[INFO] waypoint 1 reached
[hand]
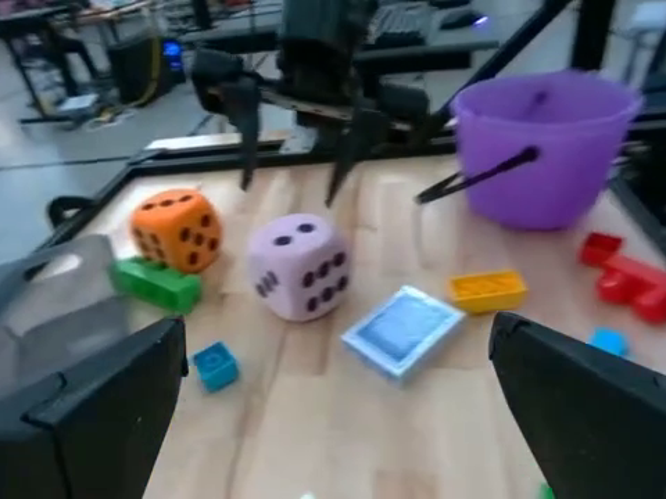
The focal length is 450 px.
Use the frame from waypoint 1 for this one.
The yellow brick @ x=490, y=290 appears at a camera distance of 42.2 cm.
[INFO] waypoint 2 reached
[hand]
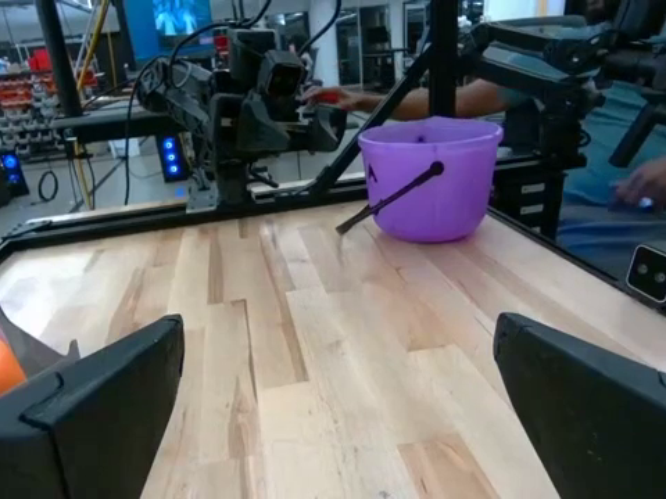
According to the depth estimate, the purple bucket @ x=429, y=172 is 52.6 cm from the camera.
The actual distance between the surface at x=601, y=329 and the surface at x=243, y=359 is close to 31.6 cm.
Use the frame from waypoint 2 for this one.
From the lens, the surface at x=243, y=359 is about 39.6 cm away.
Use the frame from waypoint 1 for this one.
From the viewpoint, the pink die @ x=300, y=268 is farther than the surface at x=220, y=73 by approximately 6.7 cm.
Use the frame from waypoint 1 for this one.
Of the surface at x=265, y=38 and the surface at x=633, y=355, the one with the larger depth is the surface at x=265, y=38.
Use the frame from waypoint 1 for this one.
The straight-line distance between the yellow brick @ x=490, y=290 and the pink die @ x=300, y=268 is 17.6 cm.
